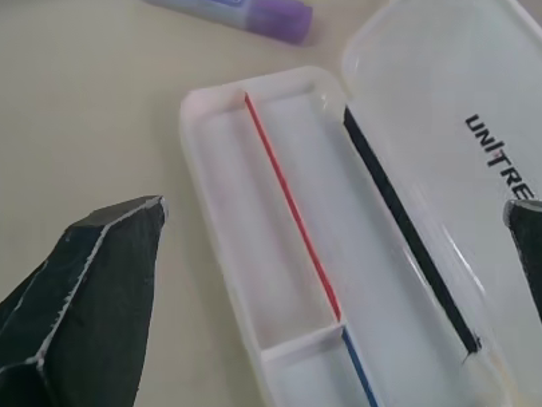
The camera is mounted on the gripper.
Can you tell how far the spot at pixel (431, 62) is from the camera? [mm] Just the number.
243

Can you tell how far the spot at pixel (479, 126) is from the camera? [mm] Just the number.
226

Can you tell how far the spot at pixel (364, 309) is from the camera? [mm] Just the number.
231

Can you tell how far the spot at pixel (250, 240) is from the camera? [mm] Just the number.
245

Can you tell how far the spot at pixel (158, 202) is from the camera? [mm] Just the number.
100

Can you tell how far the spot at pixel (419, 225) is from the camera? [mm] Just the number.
246

